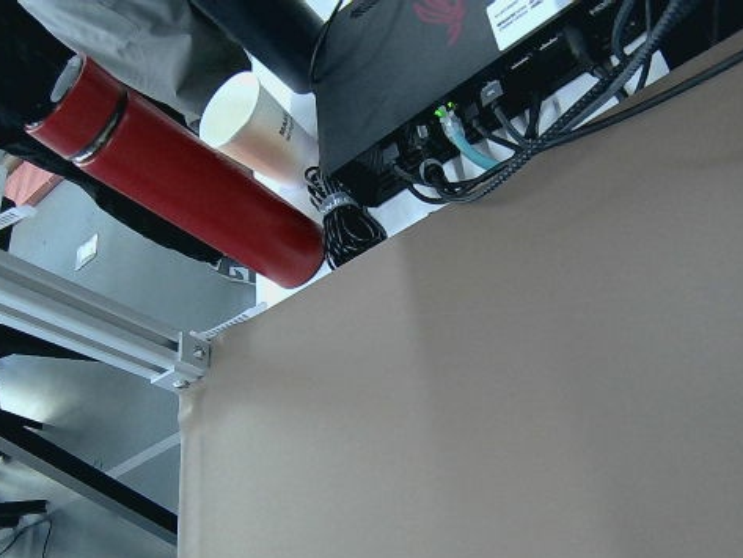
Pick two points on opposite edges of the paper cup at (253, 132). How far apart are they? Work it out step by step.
Actual size ≈ 10.2 cm
Endpoints: (215, 94), (302, 182)
Apparent size = √((302 - 215)² + (182 - 94)²) = 124 px
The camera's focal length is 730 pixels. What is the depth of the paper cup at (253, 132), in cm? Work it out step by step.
Depth = focal length × actual size / apparent size = 730 × 10.2 / 124 = 60.0 cm
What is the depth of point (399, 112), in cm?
52.4
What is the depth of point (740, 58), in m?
0.361
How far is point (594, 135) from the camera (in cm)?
40.4
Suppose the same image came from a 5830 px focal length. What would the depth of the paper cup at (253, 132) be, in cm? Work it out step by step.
Depth = focal length × actual size / apparent size = 5830 × 10.2 / 124 = 479.6 cm
